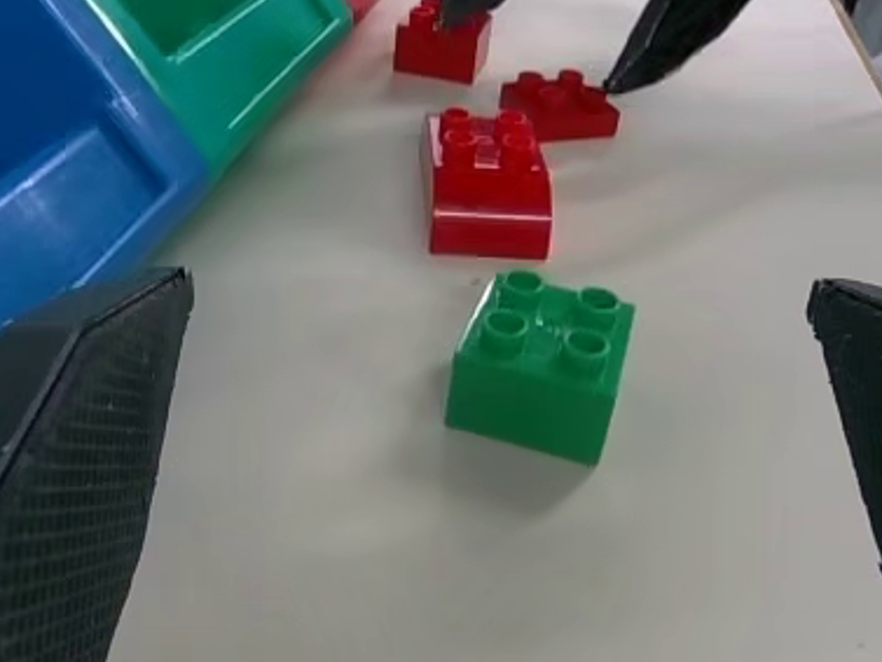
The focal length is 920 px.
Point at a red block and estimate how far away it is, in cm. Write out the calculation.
Position in the image: (490, 190)
Endpoints: (426, 183), (550, 183)
Apparent size = 550 − 426 = 124 px
Actual size ≈ 3.4 cm
Depth = focal length × actual size / apparent size = 920 × 3.4 / 124 = 25.2 cm
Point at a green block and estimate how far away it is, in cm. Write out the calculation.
Position in the image: (536, 370)
Endpoints: (460, 341), (619, 383)
Apparent size = √((619 − 460)² + (383 − 341)²) = 164 px
Actual size ≈ 3.2 cm
Depth = focal length × actual size / apparent size = 920 × 3.2 / 164 = 18.0 cm
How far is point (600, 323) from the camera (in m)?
0.190
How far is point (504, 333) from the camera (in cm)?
18.0
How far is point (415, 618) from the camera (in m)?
0.152
